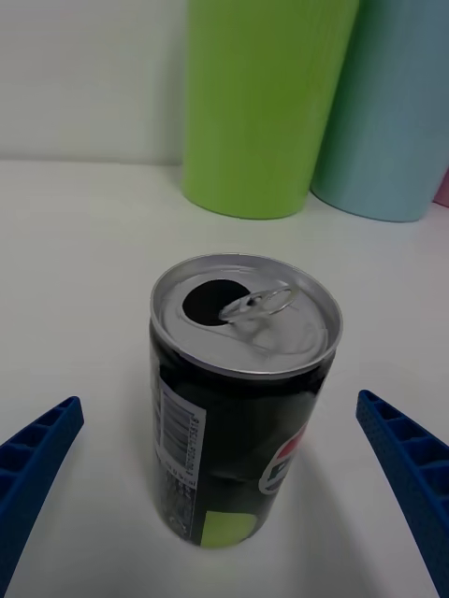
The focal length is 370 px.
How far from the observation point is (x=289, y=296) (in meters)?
0.11

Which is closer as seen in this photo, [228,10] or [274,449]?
[274,449]

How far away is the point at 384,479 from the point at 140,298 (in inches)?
7.19

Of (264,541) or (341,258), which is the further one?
(341,258)

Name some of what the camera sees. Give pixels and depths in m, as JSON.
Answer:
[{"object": "can", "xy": [245, 397], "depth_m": 0.089}]

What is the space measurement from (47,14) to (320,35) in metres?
0.29

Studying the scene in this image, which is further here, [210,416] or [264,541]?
[264,541]

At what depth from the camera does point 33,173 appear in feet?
1.43

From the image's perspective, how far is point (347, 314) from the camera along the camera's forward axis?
268mm

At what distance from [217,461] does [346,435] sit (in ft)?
0.34

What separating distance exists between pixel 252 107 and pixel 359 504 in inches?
12.30

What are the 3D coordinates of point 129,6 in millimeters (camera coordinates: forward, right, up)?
(395, -102, 321)

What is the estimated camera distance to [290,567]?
0.14m

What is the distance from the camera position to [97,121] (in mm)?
458

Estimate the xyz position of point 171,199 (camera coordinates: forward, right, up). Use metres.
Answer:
(0.416, -0.058, 0.115)

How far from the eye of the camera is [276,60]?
30.3cm

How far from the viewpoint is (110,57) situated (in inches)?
16.54

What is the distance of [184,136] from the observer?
15.37 inches
